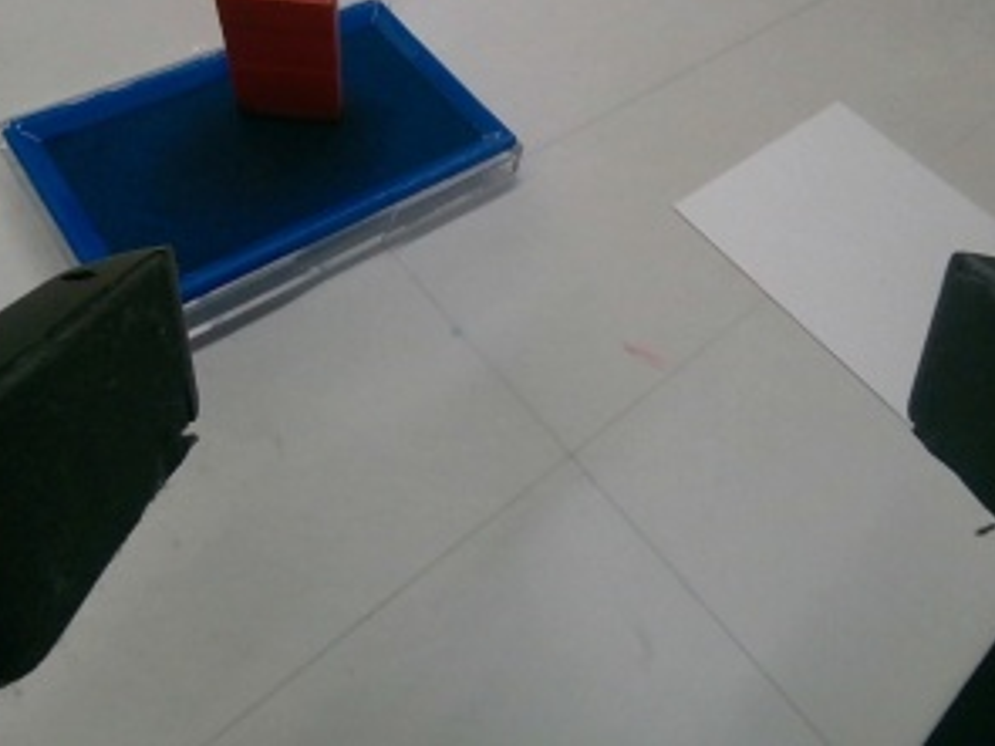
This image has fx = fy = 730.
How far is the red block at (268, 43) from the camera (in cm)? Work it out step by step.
True span ≈ 3.2 cm
Edges: (227, 43), (338, 43)
Span in the image = 338 - 227 = 111 px
Distance = focal length × true span / span in the image = 730 × 3.2 / 111 = 21.0 cm
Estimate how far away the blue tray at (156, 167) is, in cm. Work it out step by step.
True span ≈ 13.1 cm
Edges: (54, 225), (464, 89)
Span in the image = √((464 - 54)² + (225 - 89)²) = 432 px
Distance = focal length × true span / span in the image = 730 × 13.1 / 432 = 22.1 cm
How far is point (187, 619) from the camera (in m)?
0.168
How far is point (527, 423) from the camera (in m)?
0.206
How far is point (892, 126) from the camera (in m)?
0.296
